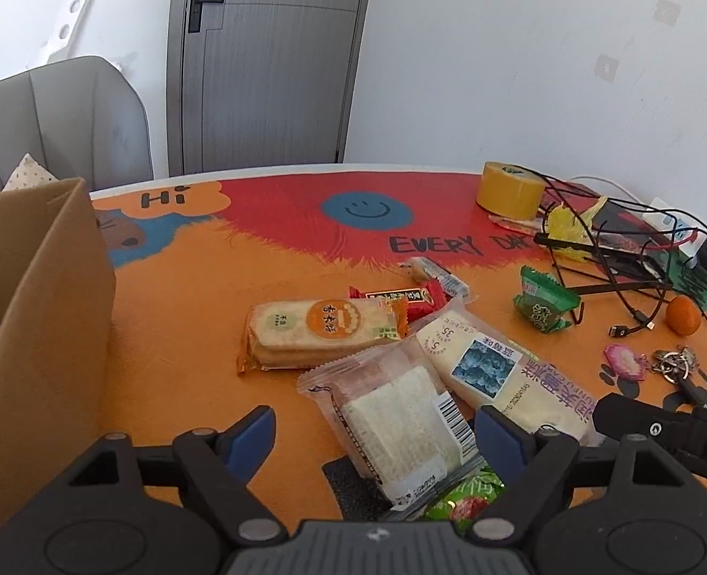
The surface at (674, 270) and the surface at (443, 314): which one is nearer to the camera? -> the surface at (443, 314)
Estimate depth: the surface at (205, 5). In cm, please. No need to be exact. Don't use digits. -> one hundred thirty centimetres
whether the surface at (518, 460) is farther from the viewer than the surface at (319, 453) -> no
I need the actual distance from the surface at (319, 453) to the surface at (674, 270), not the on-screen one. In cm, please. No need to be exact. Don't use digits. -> fifty-five centimetres
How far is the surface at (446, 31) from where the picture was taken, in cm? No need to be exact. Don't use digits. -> one hundred eight centimetres
